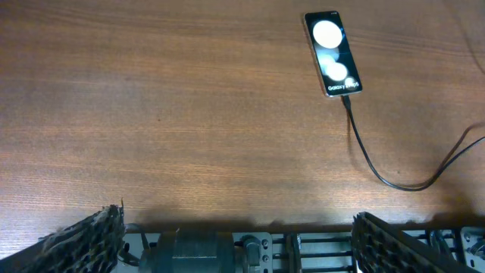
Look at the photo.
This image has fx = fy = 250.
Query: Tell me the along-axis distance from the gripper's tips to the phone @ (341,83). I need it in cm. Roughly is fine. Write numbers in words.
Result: thirty-six centimetres
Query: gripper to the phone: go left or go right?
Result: right
